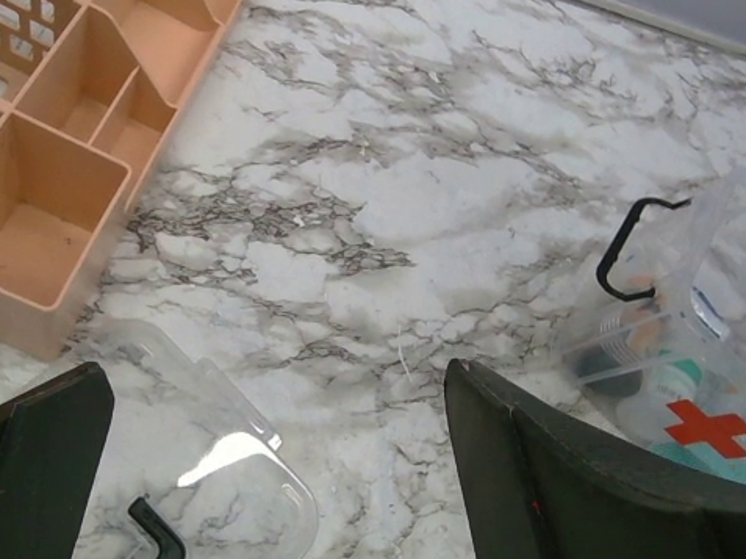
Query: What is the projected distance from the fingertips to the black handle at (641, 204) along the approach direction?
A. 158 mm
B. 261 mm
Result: B
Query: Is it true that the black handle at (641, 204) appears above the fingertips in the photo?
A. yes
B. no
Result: A
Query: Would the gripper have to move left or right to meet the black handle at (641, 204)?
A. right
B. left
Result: A
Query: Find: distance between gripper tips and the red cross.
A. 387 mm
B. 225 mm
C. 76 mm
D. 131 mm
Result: A
